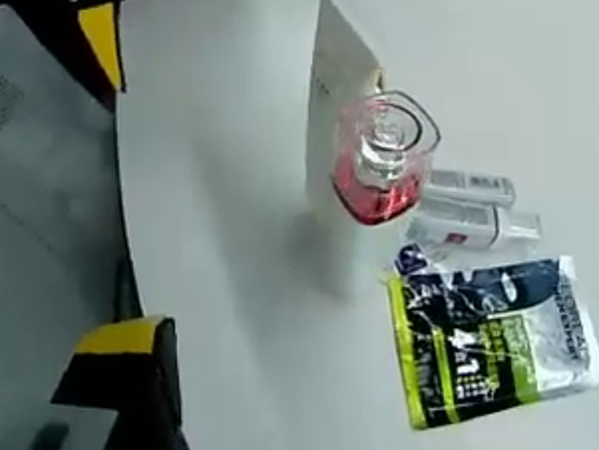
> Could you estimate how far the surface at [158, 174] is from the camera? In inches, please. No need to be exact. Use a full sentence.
The distance between the lens and the surface at [158, 174] is 14 inches.
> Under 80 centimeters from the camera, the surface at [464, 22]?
yes
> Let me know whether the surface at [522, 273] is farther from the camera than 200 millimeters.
yes
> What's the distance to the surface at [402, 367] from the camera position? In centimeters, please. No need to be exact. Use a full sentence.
The surface at [402, 367] sits 28 centimeters from the camera.
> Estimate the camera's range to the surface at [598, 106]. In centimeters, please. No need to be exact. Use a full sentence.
In camera coordinates, the surface at [598, 106] has a depth of 40 centimeters.
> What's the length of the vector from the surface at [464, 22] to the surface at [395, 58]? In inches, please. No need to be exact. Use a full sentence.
In the real scene, the surface at [464, 22] and the surface at [395, 58] are separated by 5 inches, point to point.
